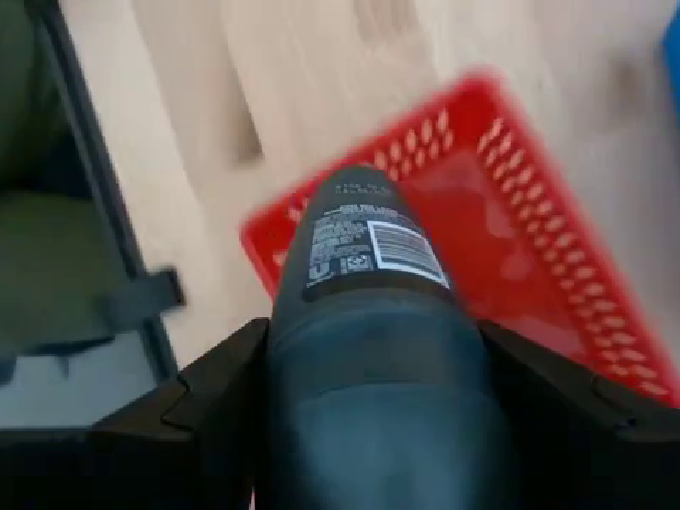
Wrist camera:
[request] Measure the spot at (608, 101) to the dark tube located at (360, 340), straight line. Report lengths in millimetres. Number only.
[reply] 202
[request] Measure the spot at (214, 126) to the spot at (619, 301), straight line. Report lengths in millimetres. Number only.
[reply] 215
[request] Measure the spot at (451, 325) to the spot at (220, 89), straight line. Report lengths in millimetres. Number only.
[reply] 221
